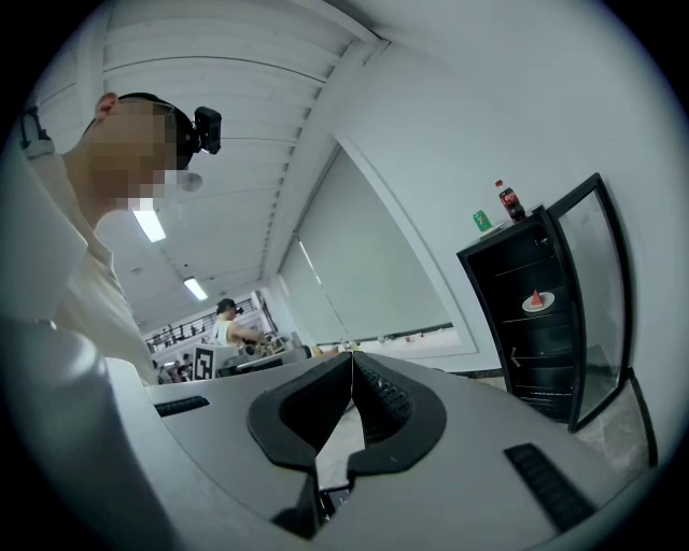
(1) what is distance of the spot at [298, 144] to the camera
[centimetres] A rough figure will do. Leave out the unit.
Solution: 155
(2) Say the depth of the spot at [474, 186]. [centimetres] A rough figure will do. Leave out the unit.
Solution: 73
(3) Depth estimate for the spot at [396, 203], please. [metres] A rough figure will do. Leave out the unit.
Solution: 1.11
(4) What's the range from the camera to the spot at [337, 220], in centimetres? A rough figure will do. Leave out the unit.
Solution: 185
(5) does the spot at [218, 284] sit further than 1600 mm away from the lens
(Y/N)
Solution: Y.
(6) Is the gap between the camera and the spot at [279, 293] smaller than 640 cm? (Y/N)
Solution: Y.
